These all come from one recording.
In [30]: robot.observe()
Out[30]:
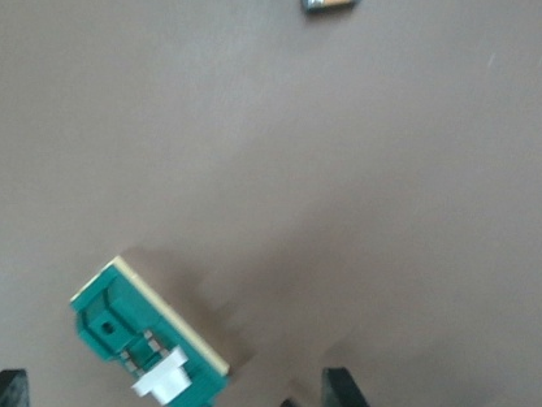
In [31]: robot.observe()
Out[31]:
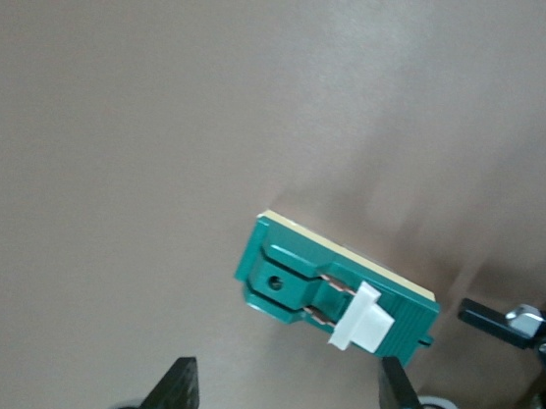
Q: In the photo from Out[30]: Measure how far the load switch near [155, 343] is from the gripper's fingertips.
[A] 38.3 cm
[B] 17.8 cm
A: [B]
